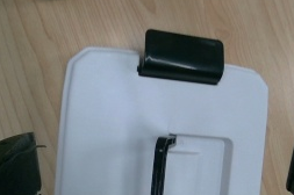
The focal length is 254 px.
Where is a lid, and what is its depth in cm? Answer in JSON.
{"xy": [110, 162], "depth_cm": 19.9}
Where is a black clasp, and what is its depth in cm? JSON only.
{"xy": [184, 57], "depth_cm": 19.5}
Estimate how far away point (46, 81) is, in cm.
21.2
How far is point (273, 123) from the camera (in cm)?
25.8
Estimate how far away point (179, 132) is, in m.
0.209
